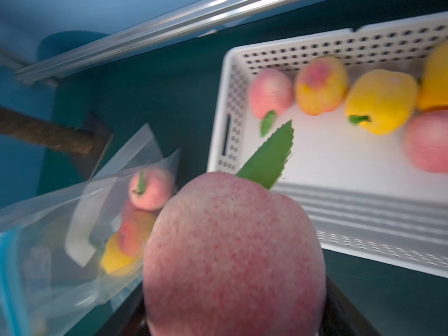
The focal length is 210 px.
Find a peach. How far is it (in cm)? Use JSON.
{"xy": [234, 279], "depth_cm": 6.5}
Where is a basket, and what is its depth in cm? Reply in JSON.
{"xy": [395, 214], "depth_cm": 27.6}
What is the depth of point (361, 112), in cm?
26.6
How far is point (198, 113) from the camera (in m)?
0.442
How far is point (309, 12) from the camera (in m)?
0.370
